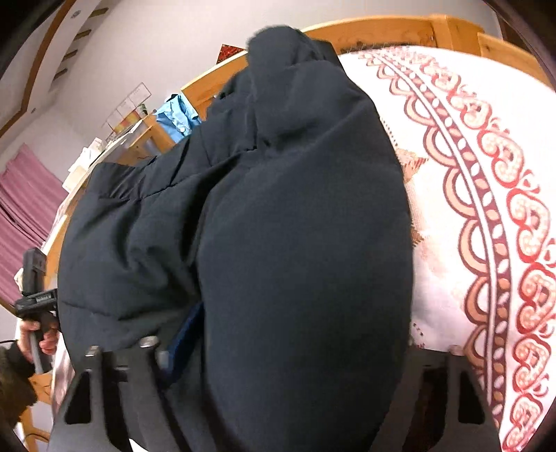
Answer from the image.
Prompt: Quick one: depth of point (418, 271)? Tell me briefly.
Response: Maybe 0.07 m.

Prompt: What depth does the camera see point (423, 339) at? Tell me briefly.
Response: 0.07 m from the camera.

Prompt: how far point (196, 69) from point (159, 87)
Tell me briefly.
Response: Estimated: 0.50 m.

